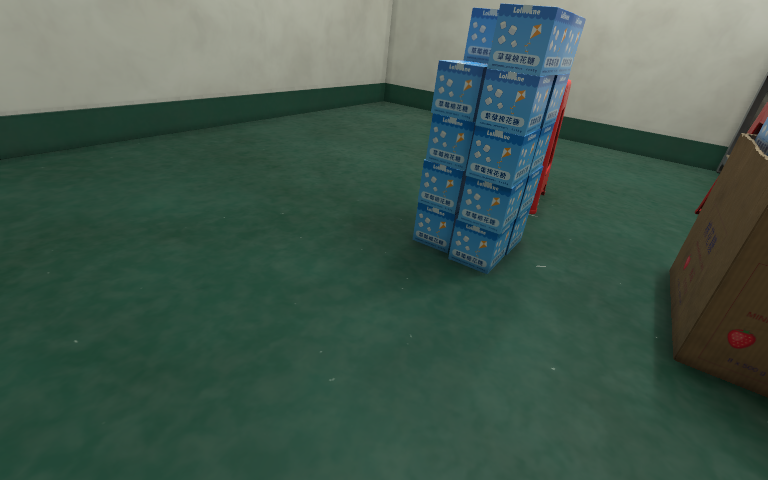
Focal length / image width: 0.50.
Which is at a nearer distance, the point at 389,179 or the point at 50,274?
the point at 50,274

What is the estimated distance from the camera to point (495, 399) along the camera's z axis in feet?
2.163

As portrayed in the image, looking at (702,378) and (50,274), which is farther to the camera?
(50,274)

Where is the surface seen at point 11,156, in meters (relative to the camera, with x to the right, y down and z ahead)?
(-1.289, -0.289, 1.366)

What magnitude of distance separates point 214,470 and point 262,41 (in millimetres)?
2096

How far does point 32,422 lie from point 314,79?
2310mm

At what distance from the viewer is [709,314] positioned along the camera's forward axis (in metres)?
0.729

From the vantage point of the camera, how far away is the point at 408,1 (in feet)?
9.273

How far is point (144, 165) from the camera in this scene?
1432mm

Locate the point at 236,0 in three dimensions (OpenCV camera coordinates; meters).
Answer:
(-0.700, -1.137, 1.874)

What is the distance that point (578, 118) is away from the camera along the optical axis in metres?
2.512

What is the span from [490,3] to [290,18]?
129.8 cm

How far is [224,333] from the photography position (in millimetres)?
730

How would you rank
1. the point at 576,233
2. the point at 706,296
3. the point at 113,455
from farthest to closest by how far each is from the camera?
the point at 576,233
the point at 706,296
the point at 113,455

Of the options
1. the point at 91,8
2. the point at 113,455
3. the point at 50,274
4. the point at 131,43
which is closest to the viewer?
the point at 113,455

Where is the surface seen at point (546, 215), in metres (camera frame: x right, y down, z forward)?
(0.575, -0.087, 1.397)

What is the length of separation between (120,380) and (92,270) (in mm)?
359

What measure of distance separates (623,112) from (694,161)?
1.570 ft

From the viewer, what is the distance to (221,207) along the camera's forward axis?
46.94 inches

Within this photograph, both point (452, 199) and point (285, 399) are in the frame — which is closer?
point (285, 399)

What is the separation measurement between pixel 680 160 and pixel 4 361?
115.89 inches

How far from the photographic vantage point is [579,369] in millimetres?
741

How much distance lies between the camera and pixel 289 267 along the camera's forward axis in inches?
37.17
